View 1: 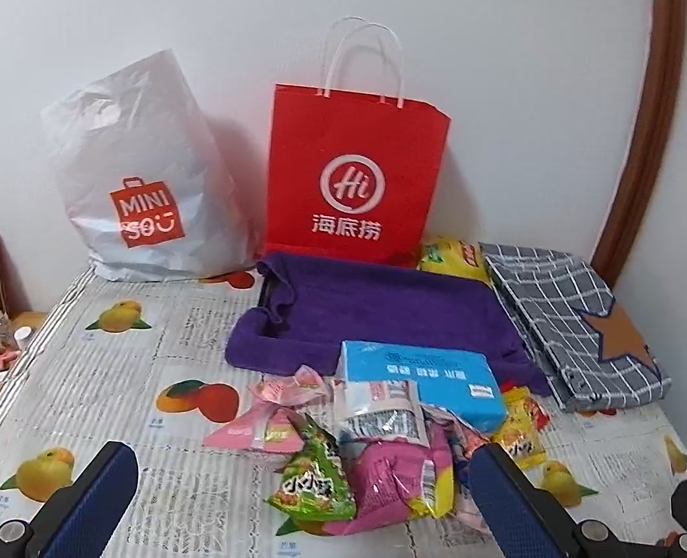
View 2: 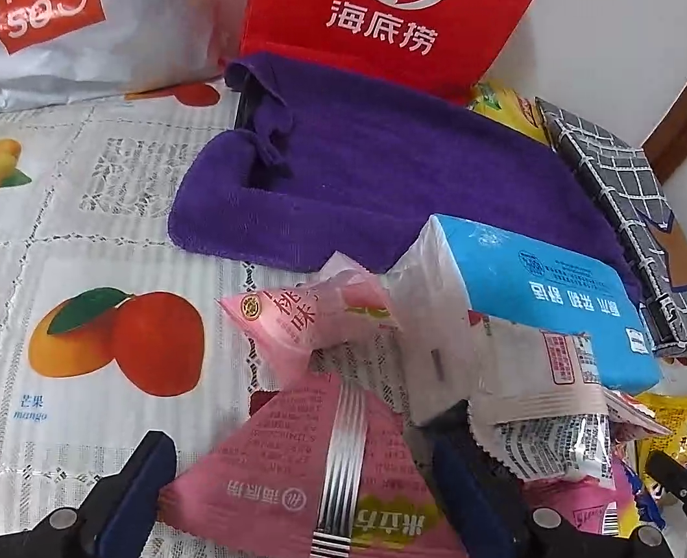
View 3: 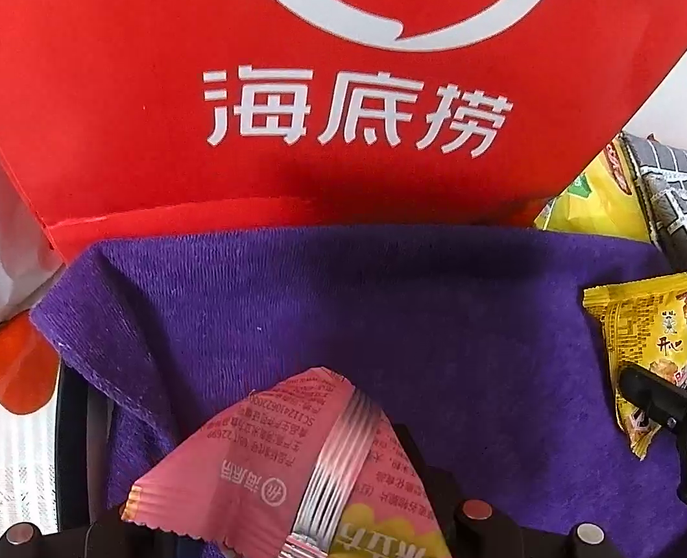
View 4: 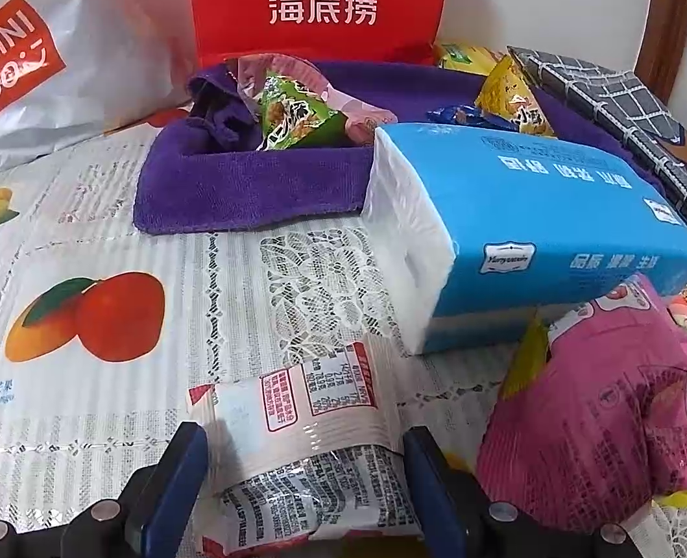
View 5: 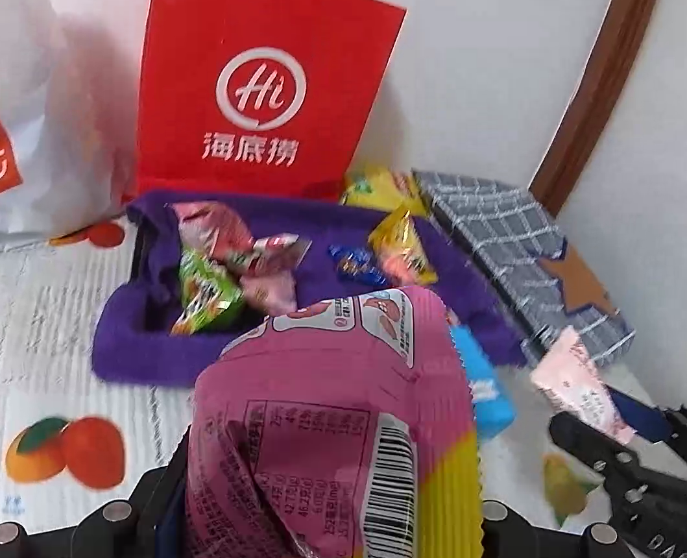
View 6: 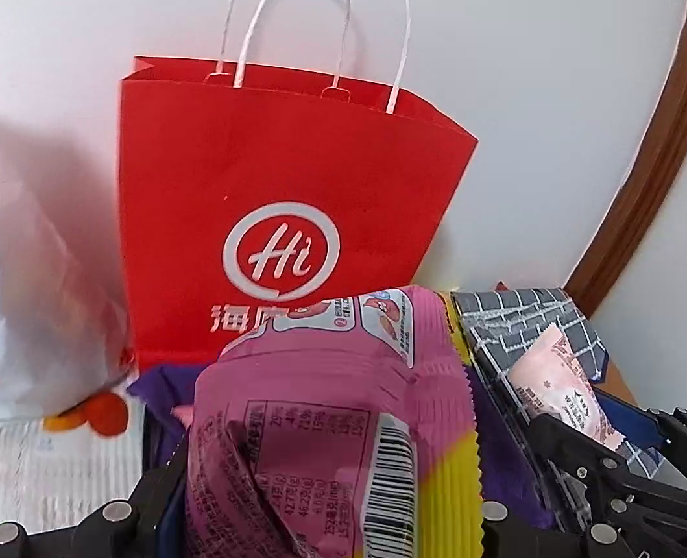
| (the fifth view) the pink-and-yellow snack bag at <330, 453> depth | 72 mm |
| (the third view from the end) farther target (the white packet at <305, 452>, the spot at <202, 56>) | the spot at <202, 56> |
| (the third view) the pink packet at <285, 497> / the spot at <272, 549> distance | 11 mm |
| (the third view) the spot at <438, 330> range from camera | 172 mm |
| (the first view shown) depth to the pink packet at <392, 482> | 259 mm |
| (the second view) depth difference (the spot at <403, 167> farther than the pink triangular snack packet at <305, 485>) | 219 mm |
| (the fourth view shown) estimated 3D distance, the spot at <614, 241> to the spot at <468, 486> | 104 mm |
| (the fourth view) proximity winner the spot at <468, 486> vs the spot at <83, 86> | the spot at <468, 486> |
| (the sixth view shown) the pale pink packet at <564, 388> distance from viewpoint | 166 mm |
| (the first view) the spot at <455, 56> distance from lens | 547 mm |
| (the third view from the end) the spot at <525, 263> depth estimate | 117 mm |
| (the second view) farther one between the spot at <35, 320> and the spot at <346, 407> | the spot at <35, 320> |
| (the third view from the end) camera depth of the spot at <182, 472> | 81 mm |
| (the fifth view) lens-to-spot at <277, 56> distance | 324 mm |
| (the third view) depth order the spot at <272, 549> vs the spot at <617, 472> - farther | the spot at <617, 472> |
